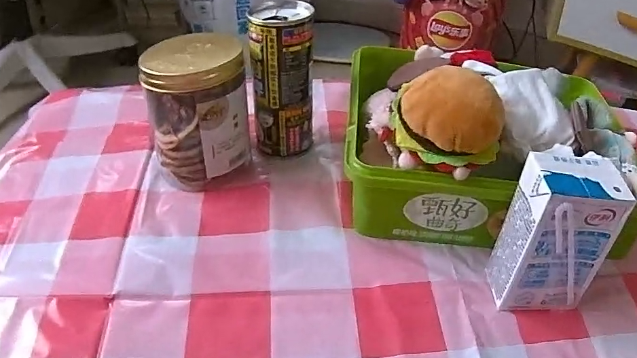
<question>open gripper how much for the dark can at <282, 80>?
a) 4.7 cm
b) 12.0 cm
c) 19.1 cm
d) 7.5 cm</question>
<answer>a) 4.7 cm</answer>
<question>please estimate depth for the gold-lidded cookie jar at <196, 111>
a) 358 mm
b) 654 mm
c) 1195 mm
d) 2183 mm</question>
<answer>a) 358 mm</answer>
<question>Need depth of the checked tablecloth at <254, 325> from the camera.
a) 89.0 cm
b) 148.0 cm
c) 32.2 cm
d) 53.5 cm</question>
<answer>c) 32.2 cm</answer>
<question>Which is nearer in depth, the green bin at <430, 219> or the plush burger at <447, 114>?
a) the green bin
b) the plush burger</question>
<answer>b) the plush burger</answer>
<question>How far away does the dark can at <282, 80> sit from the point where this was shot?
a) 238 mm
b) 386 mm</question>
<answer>b) 386 mm</answer>
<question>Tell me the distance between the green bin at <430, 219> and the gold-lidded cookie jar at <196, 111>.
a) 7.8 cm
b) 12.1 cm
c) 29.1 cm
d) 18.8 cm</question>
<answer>d) 18.8 cm</answer>
